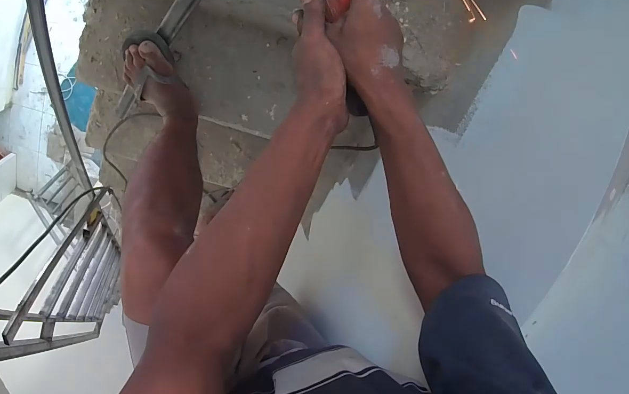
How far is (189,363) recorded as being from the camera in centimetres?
21.0

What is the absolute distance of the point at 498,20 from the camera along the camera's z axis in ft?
1.37

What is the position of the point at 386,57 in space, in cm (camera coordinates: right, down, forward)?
(7.1, -13.0, 28.7)

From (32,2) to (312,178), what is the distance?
1.704 feet

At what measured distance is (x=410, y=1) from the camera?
0.46 metres

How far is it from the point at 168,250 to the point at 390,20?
0.32 metres

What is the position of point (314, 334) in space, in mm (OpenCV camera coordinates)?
(5, 283, 637)

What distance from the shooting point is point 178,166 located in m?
0.44

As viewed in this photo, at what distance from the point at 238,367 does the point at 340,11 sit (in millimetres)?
501

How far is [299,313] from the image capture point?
640mm

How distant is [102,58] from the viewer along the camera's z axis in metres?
0.56

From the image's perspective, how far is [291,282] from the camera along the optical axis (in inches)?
39.45

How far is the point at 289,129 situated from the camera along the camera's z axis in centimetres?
28.2

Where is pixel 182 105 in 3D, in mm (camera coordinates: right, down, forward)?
(-247, -171, 565)

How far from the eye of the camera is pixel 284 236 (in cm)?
28.4
